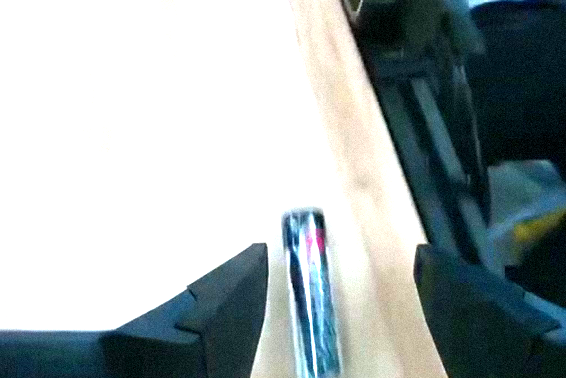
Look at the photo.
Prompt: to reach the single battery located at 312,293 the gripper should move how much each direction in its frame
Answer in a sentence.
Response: Move the gripper 0.009 m to the left, 0.010 m down and 0.001 m back.

